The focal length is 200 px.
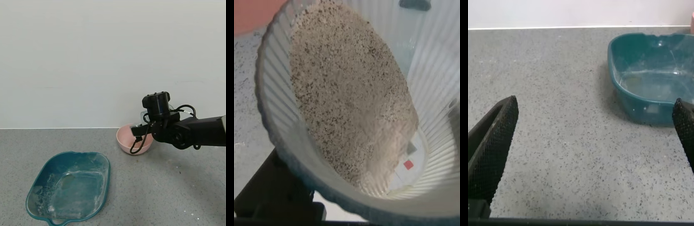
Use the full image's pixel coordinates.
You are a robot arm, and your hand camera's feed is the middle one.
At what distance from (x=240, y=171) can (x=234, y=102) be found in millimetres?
180

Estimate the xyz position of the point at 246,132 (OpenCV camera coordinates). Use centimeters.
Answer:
(-14.0, 2.8, 30.5)

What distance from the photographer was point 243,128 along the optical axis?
0.290m

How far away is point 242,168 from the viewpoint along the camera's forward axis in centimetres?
36.5

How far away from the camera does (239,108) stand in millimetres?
256

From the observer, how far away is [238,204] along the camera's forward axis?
0.234ft

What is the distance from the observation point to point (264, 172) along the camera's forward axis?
81 millimetres

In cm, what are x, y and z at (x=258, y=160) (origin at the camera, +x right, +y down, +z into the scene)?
(-16.4, 8.9, 40.2)

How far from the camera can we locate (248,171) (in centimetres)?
39.6

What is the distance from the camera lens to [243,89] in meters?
0.240

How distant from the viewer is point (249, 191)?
7.5 cm

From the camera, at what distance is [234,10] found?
9.4 centimetres

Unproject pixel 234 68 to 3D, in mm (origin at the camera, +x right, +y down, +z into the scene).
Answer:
(-107, -43, 210)
